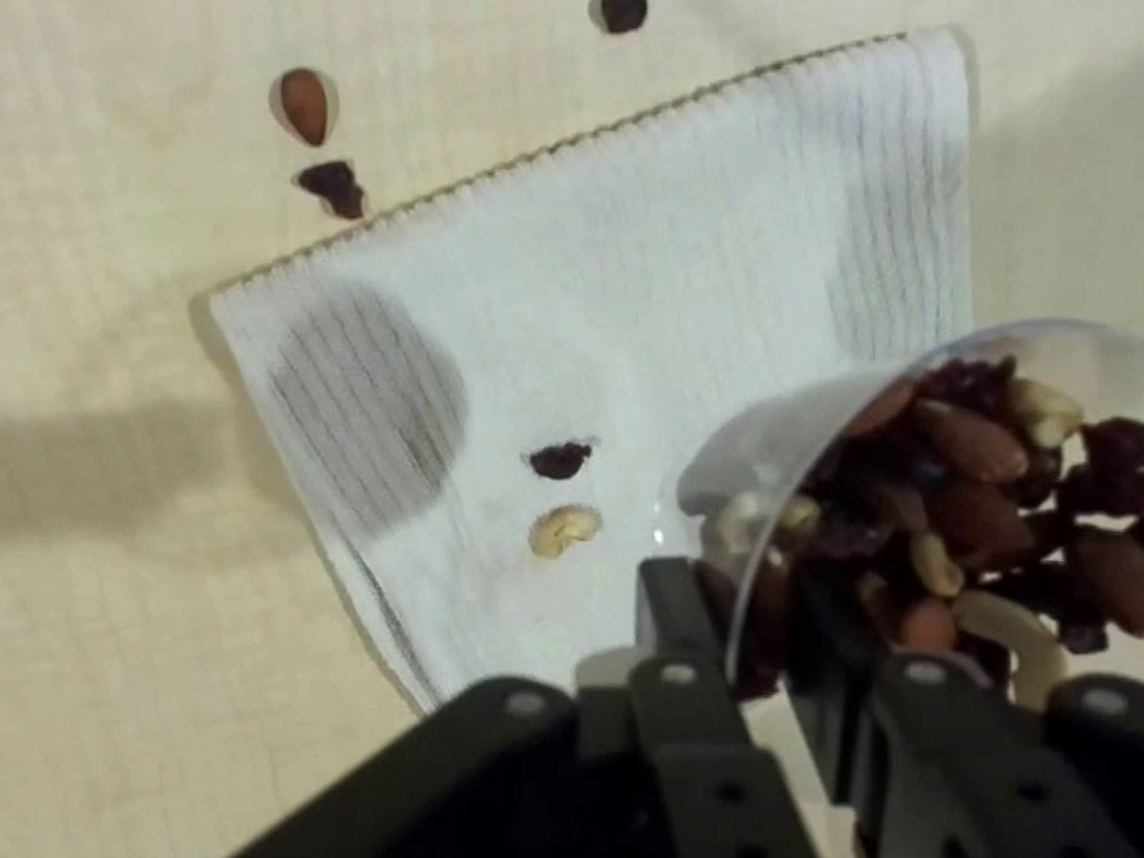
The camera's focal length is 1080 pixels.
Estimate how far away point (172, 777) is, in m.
0.401
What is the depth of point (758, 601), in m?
0.156
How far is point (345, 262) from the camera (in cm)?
30.3
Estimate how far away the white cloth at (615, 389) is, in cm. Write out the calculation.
Physical size ≈ 22.7 cm
Edges: (313, 520), (966, 239)
Size in pixels = √((966 − 313)² + (520 − 239)²) = 711 px
Distance from the camera = focal length × physical size ÷ size in pixels = 1080 × 22.7 ÷ 711 = 34.5 cm
